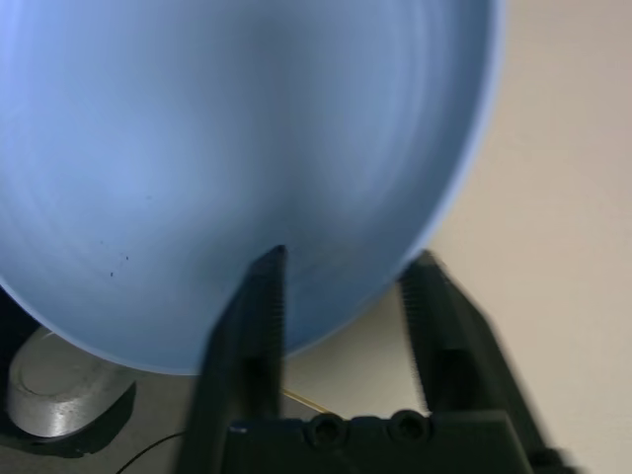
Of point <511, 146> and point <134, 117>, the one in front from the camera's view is point <511, 146>.
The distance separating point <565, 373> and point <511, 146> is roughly 78 mm.
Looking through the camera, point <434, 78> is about 118 mm away.
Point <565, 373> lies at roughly 129 mm from the camera.
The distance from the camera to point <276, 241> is 139 mm.
